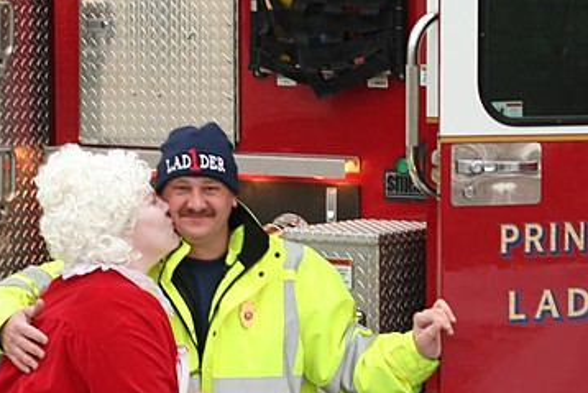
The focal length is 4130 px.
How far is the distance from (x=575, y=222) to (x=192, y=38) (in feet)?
7.00

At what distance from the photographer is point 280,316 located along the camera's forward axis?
9.30 m

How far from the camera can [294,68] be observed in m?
10.9

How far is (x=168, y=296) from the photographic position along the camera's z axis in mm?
9470

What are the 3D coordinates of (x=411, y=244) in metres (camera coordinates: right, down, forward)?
(0.30, 0.12, 10.57)

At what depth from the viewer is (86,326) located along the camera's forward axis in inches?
311

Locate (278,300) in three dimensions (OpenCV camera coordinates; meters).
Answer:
(-0.04, 0.23, 9.30)

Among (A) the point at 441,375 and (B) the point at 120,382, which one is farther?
(A) the point at 441,375

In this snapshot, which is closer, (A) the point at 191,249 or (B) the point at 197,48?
(A) the point at 191,249

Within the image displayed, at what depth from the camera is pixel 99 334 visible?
25.8 ft

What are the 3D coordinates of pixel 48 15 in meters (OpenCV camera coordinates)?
(-0.72, -0.53, 12.08)

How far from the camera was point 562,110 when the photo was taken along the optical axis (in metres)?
9.61

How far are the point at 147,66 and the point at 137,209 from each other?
335 centimetres

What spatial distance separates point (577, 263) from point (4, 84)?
2.73 m

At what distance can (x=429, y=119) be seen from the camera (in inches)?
392

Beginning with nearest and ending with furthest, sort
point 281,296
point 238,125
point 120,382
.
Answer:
point 120,382
point 281,296
point 238,125

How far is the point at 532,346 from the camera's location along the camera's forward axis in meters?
9.59

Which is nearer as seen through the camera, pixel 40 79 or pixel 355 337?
pixel 355 337

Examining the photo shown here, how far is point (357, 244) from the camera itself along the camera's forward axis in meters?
10.4

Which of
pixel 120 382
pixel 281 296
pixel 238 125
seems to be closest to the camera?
pixel 120 382

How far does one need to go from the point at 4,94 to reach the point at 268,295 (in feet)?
8.89

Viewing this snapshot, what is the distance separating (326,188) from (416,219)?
0.34 metres

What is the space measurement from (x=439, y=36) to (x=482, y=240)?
0.48 m
